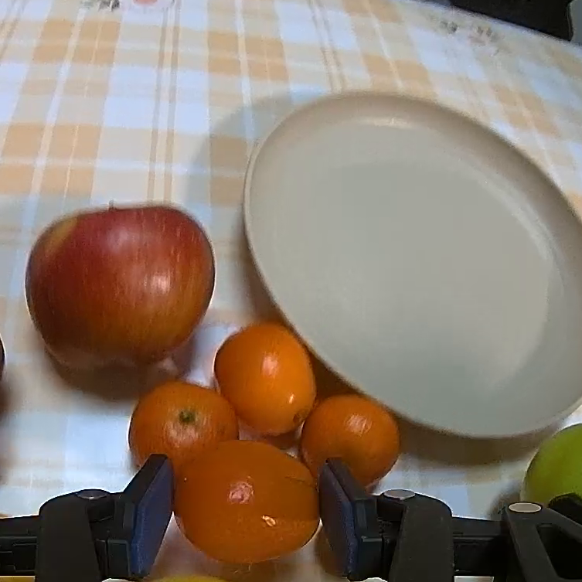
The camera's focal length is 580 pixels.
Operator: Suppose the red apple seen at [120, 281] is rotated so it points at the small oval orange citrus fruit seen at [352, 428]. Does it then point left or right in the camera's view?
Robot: right
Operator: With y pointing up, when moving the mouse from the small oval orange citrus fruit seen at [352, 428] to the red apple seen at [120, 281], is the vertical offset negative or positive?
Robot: positive
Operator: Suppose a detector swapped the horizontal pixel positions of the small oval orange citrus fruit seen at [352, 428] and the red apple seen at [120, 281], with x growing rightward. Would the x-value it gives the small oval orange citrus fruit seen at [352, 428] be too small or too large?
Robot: too small
